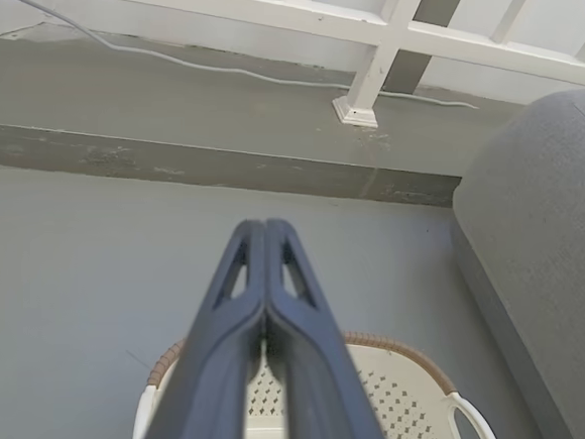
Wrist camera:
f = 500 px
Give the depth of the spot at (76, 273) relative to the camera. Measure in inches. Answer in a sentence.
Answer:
The camera sees the spot at (76, 273) at a depth of 23.2 in.
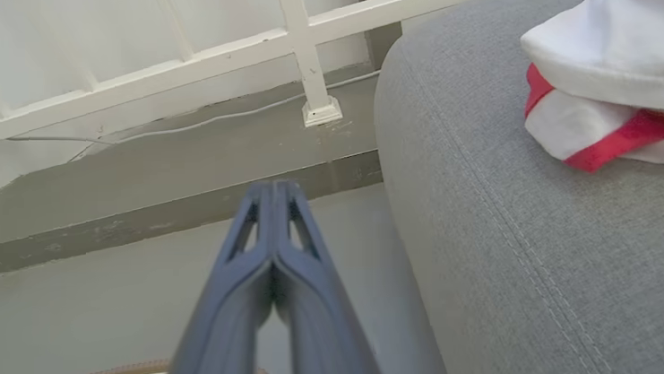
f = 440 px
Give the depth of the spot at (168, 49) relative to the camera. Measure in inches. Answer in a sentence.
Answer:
The camera sees the spot at (168, 49) at a depth of 36.8 in.
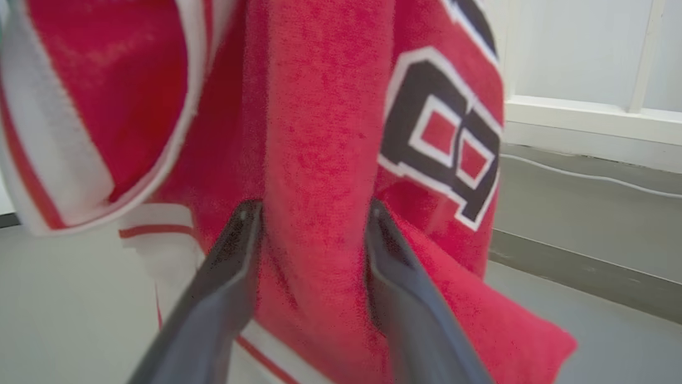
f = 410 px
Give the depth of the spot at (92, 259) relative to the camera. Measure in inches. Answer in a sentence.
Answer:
The camera sees the spot at (92, 259) at a depth of 34.2 in.
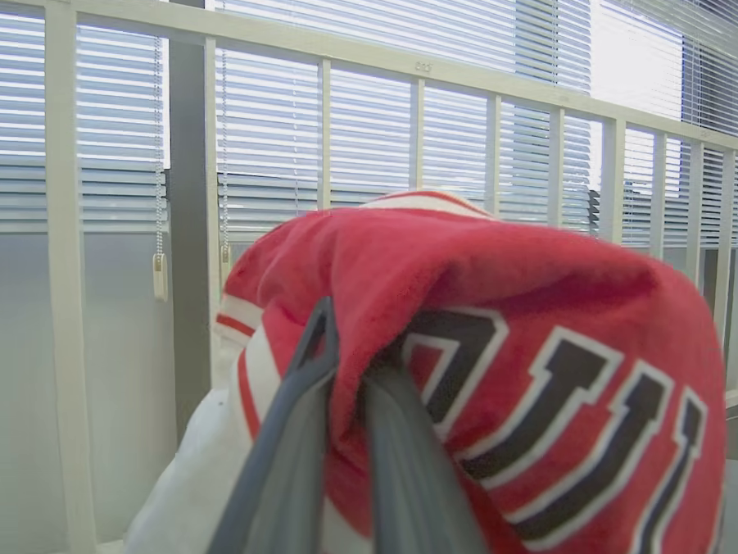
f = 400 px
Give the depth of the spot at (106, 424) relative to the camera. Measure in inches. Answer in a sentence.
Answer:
The camera sees the spot at (106, 424) at a depth of 27.5 in.
